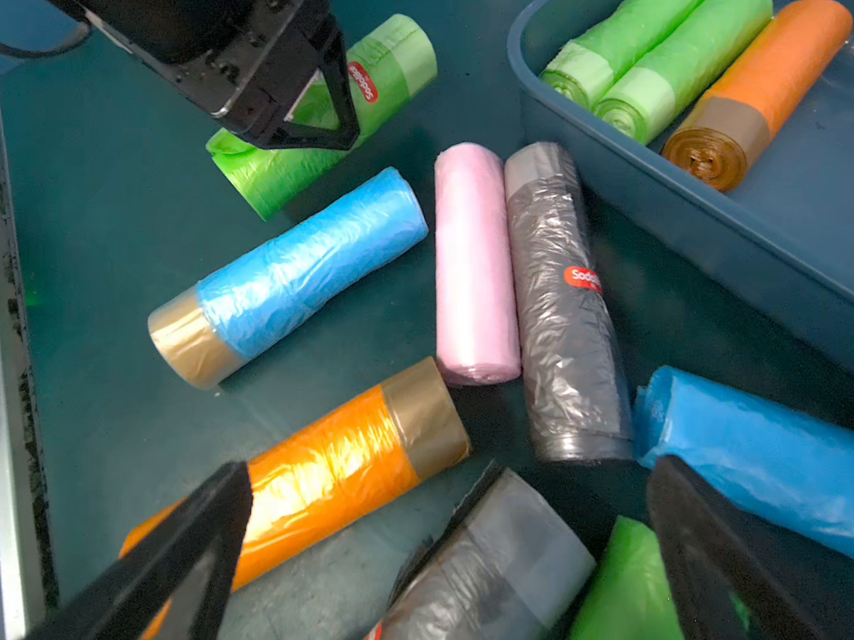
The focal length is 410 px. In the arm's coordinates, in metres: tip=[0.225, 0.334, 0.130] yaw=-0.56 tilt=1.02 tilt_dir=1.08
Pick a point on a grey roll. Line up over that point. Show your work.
Grey roll: at (561, 305)
Spot straight below the gripper: (464, 513)
Gap right in the picture ≈ 0.049 m
Gap up in the picture ≈ 0.080 m
Picture right, in the arm's axes = (cos(yaw), sin(yaw)) = (cos(-0.56), sin(-0.56)) = (0.847, -0.531)
Picture up, in the arm's axes = (-sin(yaw), cos(yaw)) = (0.531, 0.847)
Move = gap right × picture right + gap up × picture up = 0.049 × (0.847, -0.531) + 0.080 × (0.531, 0.847) = (0.084, 0.042) m
Target = tip + move = (0.225, 0.334) + (0.084, 0.042) = (0.309, 0.376) m
Length of the move = √(0.084² + 0.042²) = 0.094 m
Already lined up (within 0.02 m)? 0.094 ≥ 0.02, so no
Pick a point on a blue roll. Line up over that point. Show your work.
Blue roll: at (304, 273)
Spot straight below the gripper: (464, 513)
Gap right in the picture ≈ -0.084 m
Gap up in the picture ≈ 0.106 m
Picture right, in the arm's axes = (cos(yaw), sin(yaw)) = (cos(-0.56), sin(-0.56)) = (0.847, -0.531)
Picture up, in the arm's axes = (-sin(yaw), cos(yaw)) = (0.531, 0.847)
Move = gap right × picture right + gap up × picture up = -0.084 × (0.847, -0.531) + 0.106 × (0.531, 0.847) = (-0.015, 0.134) m
Target = tip + move = (0.225, 0.334) + (-0.015, 0.134) = (0.210, 0.468) m
Length of the move = √((-0.015)² + 0.134²) = 0.135 m
Already lined up (within 0.02 m)? 0.135 ≥ 0.02, so no
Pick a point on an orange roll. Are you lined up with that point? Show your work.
Orange roll: at (342, 473)
Spot straight below the gripper: (464, 513)
Gap right in the picture ≈ -0.051 m
Gap up in the picture ≈ 0.013 m
Picture right, in the arm's axes = (cos(yaw), sin(yaw)) = (cos(-0.56), sin(-0.56)) = (0.847, -0.531)
Picture up, in the arm's axes = (-sin(yaw), cos(yaw)) = (0.531, 0.847)
Move = gap right × picture right + gap up × picture up = -0.051 × (0.847, -0.531) + 0.013 × (0.531, 0.847) = (-0.036, 0.038) m
Target = tip + move = (0.225, 0.334) + (-0.036, 0.038) = (0.189, 0.372) m
Length of the move = √((-0.036)² + 0.038²) = 0.052 m
Lined up (within 0.02 m)? 0.052 ≥ 0.02, so no
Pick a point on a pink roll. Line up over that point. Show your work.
Pink roll: at (474, 266)
Spot straight below the gripper: (464, 513)
Gap right in the picture ≈ 0.009 m
Gap up in the picture ≈ 0.106 m
Picture right, in the arm's axes = (cos(yaw), sin(yaw)) = (cos(-0.56), sin(-0.56)) = (0.847, -0.531)
Picture up, in the arm's axes = (-sin(yaw), cos(yaw)) = (0.531, 0.847)
Move = gap right × picture right + gap up × picture up = 0.009 × (0.847, -0.531) + 0.106 × (0.531, 0.847) = (0.064, 0.085) m
Target = tip + move = (0.225, 0.334) + (0.064, 0.085) = (0.289, 0.419) m
Length of the move = √(0.064² + 0.085²) = 0.106 m
Already lined up (within 0.02 m)? 0.106 ≥ 0.02, so no
